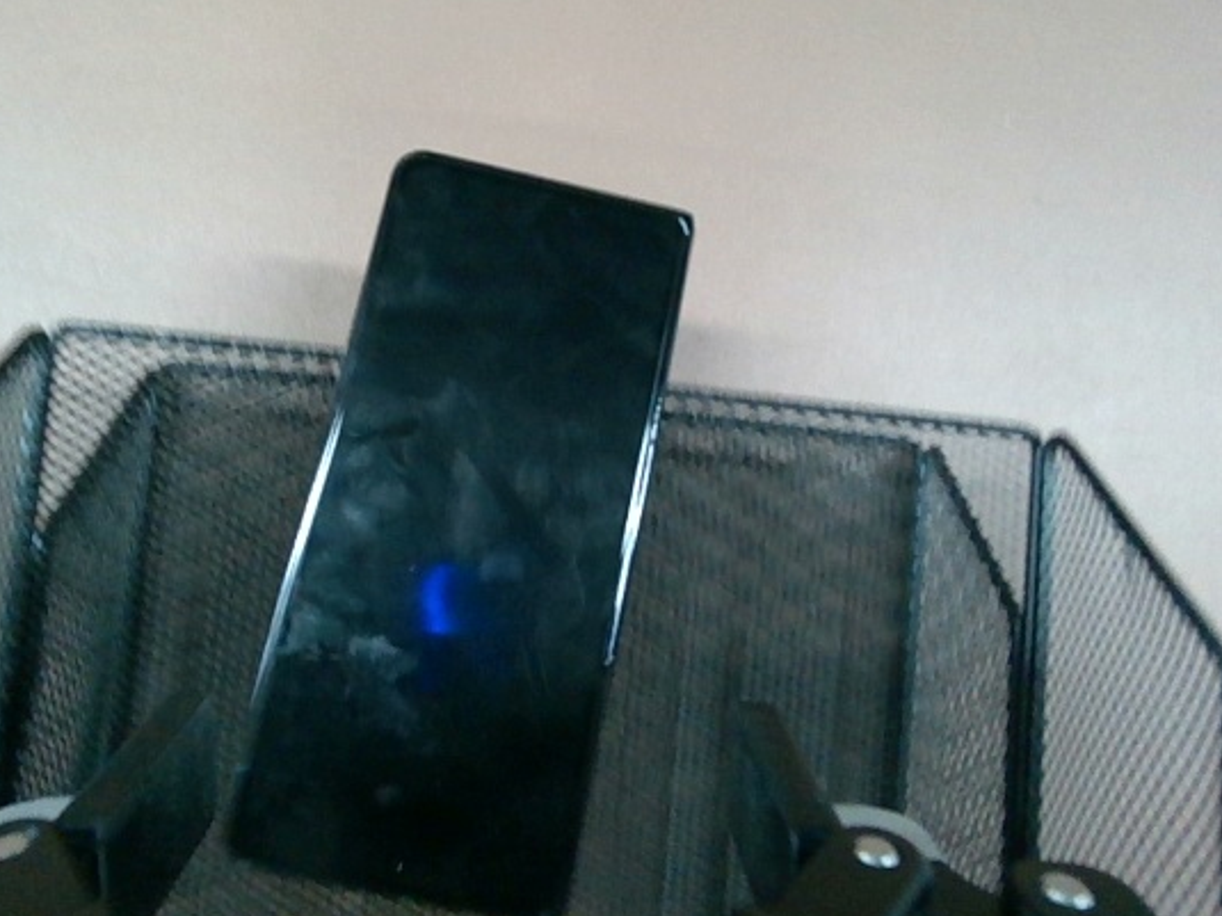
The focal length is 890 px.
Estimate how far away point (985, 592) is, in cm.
25.9
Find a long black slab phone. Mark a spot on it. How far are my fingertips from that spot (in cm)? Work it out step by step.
Where the fingertips would meet: pixel (479, 725), depth ~ 16.4 cm
Long black slab phone: pixel (487, 537), depth ~ 17.0 cm
Forward = object depth - fingertip depth = 17.0 - 16.4 = 0.6 cm
Right of the fingertips ~ 0.1 cm
Down from the fingertips ~ -3.4 cm
Total distance = sqrt(forward**2 + right**2 + down**2) = sqrt(0.6**2 + 0.1**2 + (-3.4)**2) = 3.5 cm
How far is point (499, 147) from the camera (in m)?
0.285
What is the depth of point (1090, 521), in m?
0.214
